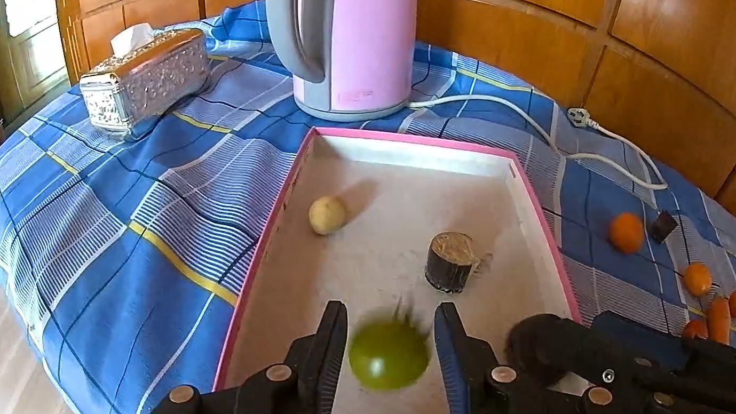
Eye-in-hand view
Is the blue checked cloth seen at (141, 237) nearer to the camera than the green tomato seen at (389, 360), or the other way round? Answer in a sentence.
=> Of the green tomato seen at (389, 360) and the blue checked cloth seen at (141, 237), nearest the camera position is the green tomato.
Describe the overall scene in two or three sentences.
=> A black gripper is over a pink-rimmed tray on a blue patterned cloth, with a blurry green round item between its fingers. The tray also has a small pale round item and a dark chunk with a tan top. Around it are a pink and grey kettle with a white cord, a silver tissue box and some small orange items.
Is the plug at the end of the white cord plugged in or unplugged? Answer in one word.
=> Unplugged
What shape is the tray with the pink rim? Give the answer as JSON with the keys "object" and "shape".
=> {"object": "tray", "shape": "rectangular"}
